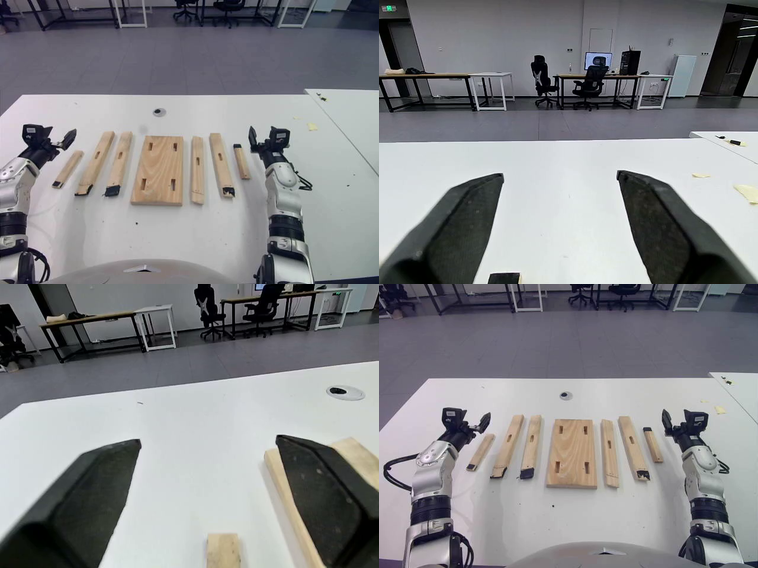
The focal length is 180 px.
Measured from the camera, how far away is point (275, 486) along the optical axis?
0.214 m

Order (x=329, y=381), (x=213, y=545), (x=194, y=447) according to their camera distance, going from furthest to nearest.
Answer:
(x=329, y=381) > (x=194, y=447) > (x=213, y=545)

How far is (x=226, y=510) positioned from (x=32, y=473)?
0.995 feet

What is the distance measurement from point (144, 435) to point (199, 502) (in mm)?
172

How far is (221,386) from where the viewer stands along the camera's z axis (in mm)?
448

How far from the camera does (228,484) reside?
0.223 meters

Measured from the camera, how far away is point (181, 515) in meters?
0.199

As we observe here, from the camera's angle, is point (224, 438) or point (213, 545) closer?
point (213, 545)

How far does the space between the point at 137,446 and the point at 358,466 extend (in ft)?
0.830

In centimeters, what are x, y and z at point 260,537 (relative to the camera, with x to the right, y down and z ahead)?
(6.1, 9.7, 17.2)

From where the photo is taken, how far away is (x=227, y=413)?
352mm

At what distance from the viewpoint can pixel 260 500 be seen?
0.660 feet

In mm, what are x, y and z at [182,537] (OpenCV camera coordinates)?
(-15, 102, 180)

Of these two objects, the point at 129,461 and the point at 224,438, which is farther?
the point at 224,438

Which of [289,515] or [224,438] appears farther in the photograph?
[224,438]

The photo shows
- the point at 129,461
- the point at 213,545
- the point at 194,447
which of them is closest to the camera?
the point at 129,461

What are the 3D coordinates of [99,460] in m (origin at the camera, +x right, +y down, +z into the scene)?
(-0.035, 0.009, 0.065)

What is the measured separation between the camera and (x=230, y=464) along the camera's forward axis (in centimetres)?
25.0

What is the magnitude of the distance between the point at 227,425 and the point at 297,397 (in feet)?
0.567

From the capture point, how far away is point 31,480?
27.1 cm

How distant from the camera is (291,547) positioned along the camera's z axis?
161 mm

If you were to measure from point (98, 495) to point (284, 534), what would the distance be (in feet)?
0.578

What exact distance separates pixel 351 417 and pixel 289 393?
12.0cm
